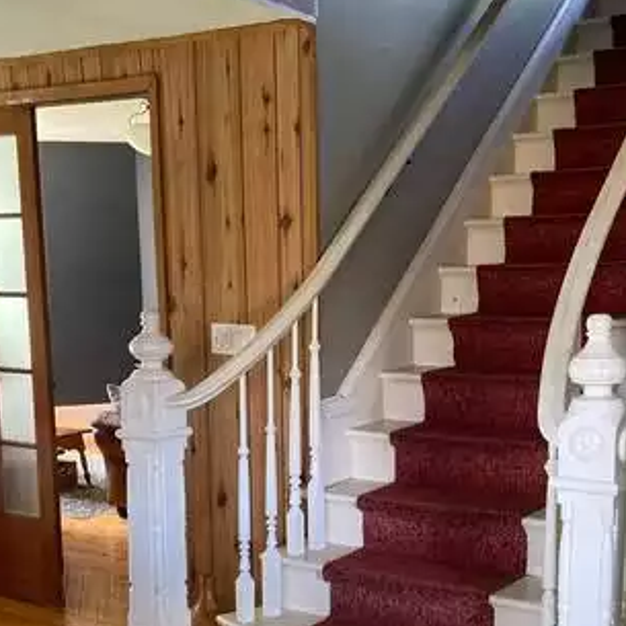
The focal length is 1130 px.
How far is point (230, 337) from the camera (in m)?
3.793
